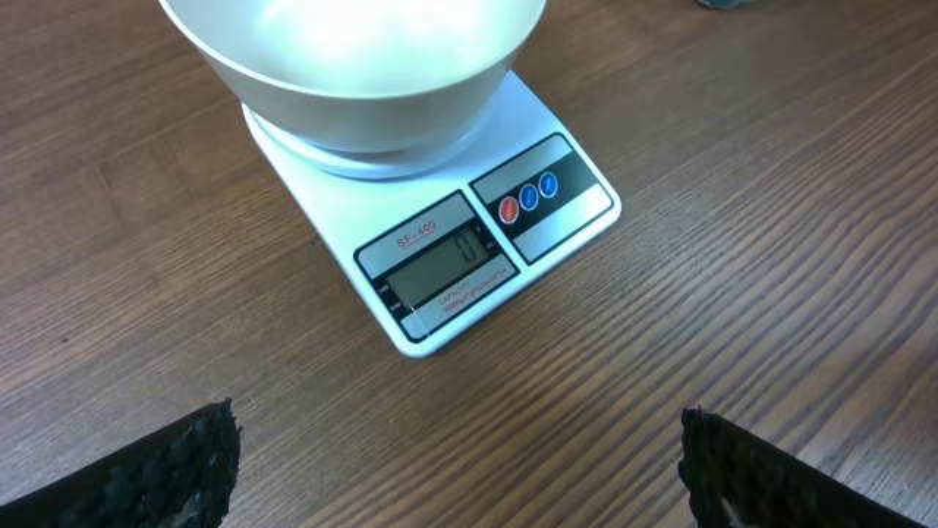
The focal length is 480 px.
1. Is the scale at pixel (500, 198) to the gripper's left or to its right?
Right
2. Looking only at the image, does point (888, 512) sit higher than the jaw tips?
Nope
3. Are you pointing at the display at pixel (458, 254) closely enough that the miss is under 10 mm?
Nope
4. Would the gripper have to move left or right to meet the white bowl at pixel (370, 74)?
Left
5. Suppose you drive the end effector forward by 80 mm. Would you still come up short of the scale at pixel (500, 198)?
Yep
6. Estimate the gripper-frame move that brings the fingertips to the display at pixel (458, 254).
Left by 6 mm, down by 31 mm and forward by 152 mm
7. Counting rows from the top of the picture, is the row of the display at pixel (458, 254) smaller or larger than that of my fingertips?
Smaller
